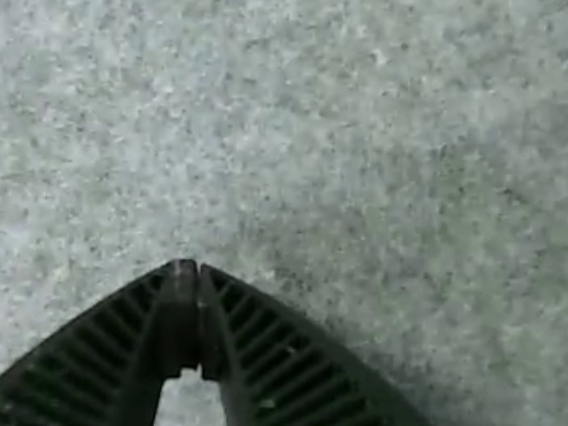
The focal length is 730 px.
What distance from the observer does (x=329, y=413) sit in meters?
0.093

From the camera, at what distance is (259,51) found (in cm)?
13.5

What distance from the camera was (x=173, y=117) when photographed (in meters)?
0.137

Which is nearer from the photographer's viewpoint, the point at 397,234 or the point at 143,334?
the point at 143,334

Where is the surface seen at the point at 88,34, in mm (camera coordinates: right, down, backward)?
(-38, -35, -139)

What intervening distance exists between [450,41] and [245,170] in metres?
0.043

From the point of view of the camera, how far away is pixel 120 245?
5.44 inches

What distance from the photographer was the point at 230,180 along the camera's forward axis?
13.6 centimetres

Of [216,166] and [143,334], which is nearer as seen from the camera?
[143,334]

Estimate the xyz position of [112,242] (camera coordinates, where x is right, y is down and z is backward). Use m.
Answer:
(-0.032, 0.006, -0.138)

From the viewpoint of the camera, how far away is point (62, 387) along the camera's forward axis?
0.094 m

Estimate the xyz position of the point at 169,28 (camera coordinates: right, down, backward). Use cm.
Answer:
(-2.2, -3.5, -13.7)

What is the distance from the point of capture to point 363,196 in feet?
0.438

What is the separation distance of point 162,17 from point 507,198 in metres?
0.071

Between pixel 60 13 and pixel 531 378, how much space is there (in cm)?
10.8

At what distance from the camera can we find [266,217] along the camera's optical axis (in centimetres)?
13.5

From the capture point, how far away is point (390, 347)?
0.133 meters

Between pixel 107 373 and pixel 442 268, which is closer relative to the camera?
pixel 107 373

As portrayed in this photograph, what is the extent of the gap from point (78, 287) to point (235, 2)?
0.062 metres
